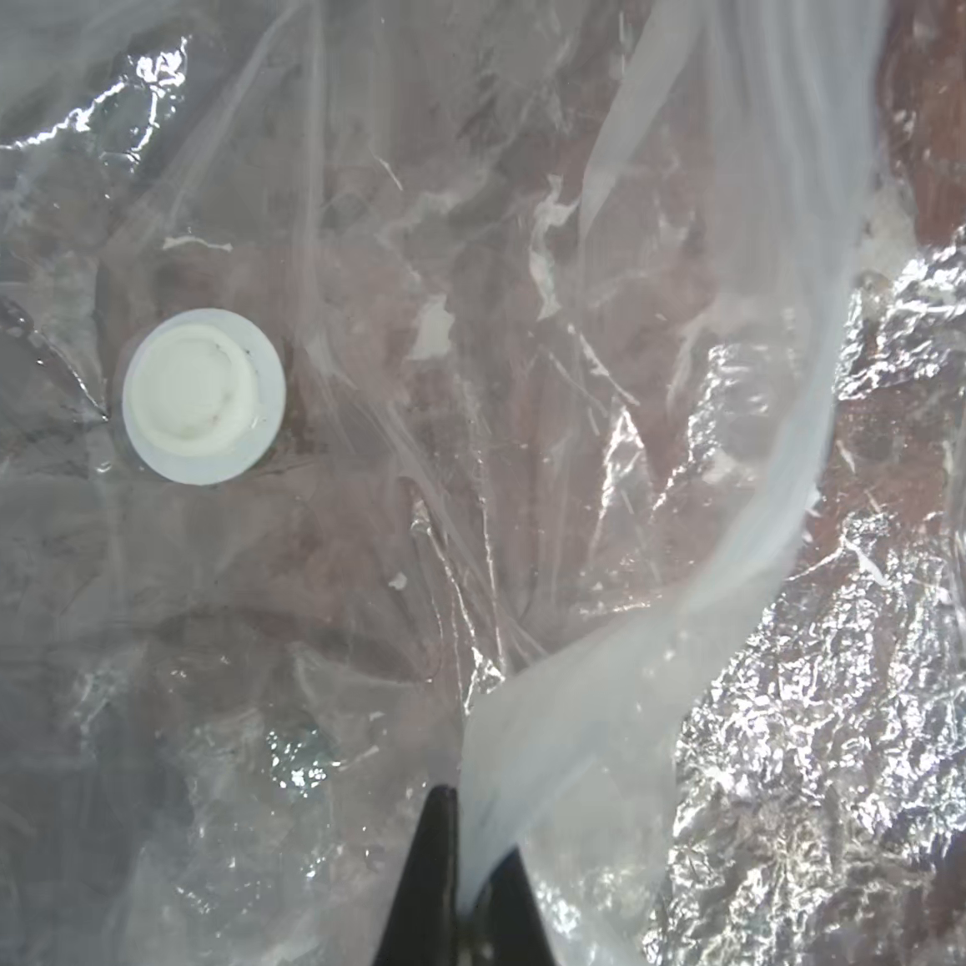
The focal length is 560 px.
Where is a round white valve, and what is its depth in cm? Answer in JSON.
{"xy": [204, 380], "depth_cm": 18.9}
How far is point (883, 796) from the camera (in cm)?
16.0
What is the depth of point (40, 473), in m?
0.203
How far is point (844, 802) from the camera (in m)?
0.161
